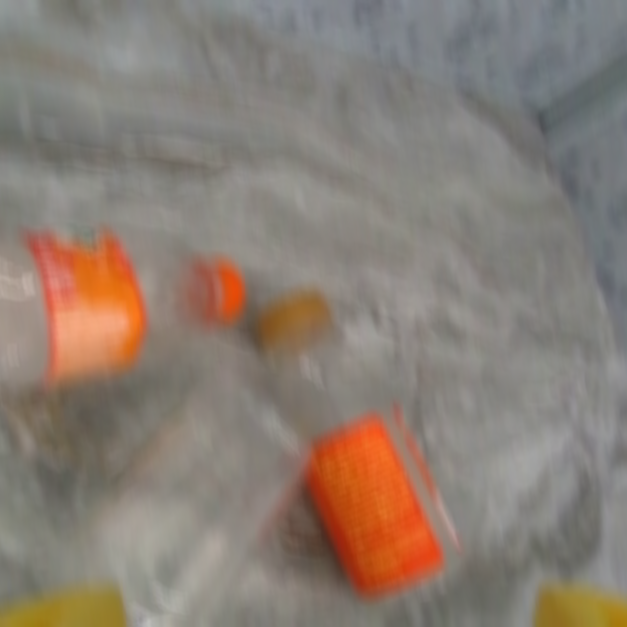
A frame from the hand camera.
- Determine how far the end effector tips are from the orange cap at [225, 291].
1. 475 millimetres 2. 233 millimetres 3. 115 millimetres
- 2.
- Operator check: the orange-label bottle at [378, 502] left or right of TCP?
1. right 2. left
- 1.
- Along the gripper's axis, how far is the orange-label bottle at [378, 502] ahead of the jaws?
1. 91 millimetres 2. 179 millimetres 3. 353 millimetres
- 2.
